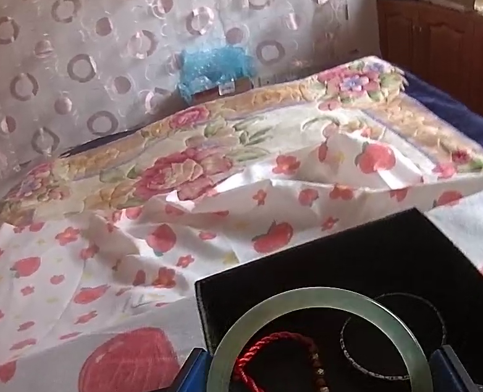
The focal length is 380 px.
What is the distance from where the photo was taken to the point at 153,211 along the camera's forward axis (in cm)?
83.5

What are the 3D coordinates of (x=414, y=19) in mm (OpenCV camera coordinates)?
(820, -941, 1656)

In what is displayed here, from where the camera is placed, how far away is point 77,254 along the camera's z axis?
79.9 centimetres

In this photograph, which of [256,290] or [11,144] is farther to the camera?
[11,144]

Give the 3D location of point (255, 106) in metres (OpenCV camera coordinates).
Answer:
(0.037, -0.294, 1.221)

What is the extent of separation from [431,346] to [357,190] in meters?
0.48

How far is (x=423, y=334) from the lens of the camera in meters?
0.17

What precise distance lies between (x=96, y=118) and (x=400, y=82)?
145.4 centimetres

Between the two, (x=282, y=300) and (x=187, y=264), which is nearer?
(x=282, y=300)

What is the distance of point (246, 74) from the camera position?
72.46 inches

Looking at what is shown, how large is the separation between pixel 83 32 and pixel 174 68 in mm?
521

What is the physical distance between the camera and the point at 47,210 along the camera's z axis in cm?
97.6

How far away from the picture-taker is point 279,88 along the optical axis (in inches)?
49.89

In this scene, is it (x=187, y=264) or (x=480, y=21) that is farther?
(x=480, y=21)

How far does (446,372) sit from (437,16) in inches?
73.89

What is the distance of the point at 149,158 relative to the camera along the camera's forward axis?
3.681 feet

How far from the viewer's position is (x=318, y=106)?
3.800ft

